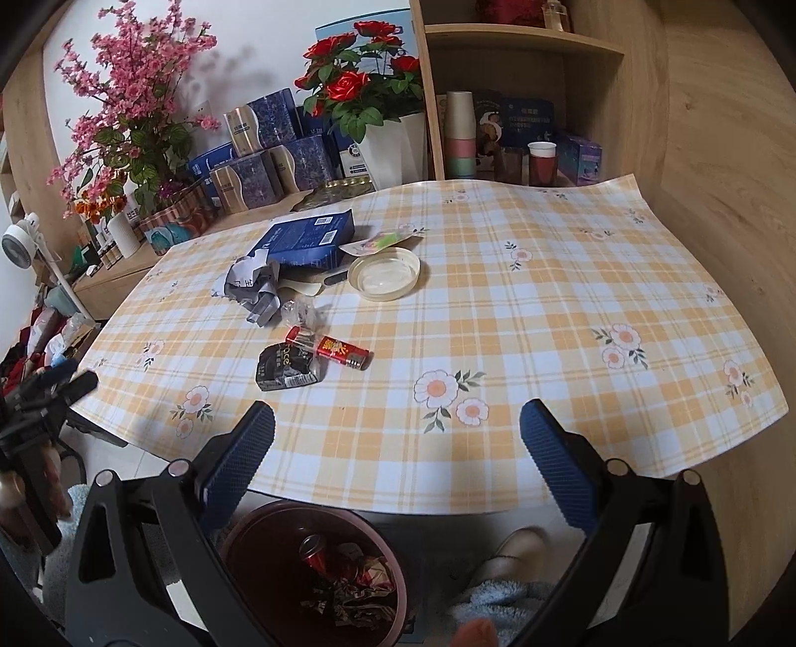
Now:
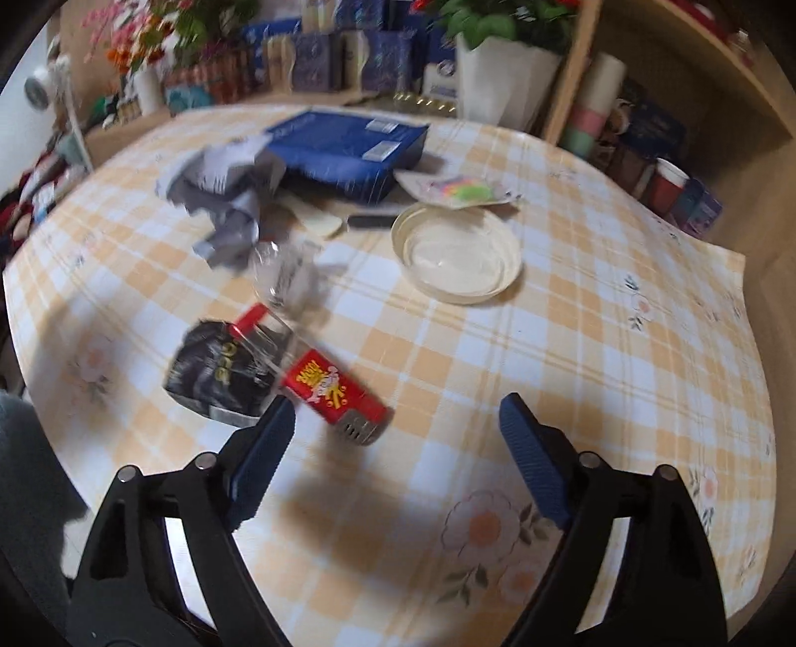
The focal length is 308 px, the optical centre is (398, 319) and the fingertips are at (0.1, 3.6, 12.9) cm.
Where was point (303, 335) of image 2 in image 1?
[320, 335]
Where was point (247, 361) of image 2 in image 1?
[297, 351]
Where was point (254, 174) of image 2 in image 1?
[264, 272]
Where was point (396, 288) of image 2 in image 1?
[359, 304]
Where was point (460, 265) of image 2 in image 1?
[390, 280]
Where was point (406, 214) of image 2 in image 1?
[353, 266]
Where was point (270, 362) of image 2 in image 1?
[308, 346]
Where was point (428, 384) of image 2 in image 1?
[386, 337]
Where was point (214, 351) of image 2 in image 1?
[279, 354]
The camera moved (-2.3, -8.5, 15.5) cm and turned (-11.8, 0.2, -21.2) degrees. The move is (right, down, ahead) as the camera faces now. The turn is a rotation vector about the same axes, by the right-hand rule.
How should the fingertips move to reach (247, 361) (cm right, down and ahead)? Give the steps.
In image 1: (297, 351)
Lens distortion: small
With the camera's turn undone = (297, 351) rotated by (11.8, -0.2, 21.2) degrees = (302, 249)
Disparity in y = 249 − 361 = -112 px
Pixels from centre = 249 − 319 = -70 px
Depth = (focal length × move down − pixels from centre × move ahead) / disparity = (308 × (-8.5) − (-70) × 15.5) / (-112) = (-2618 − (-1085)) / (-112) = -1533 / (-112) = 13.7 cm
Right of the camera ≈ -7.4 cm
Down from the camera ≈ 2.1 cm
Offset = (right, down, depth) − fingertips = (-7.4, 2.1, 13.7) − (0.1, 3.6, 12.9) = (-7.5, -1.5, 0.8) cm
Would closing now pinch that exact spot? no
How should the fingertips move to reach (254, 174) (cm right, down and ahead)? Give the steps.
In image 1: (264, 272)
Lens distortion: too large to triangulate
Estimated depth ≈ 17.6 cm
Right of the camera ≈ -9.8 cm
Down from the camera ≈ -9.8 cm
Offset = (right, down, depth) − fingertips = (-9.8, -9.8, 17.6) − (0.1, 3.6, 12.9) = (-9.9, -13.4, 4.7) cm
Would closing now pinch that exact spot? no
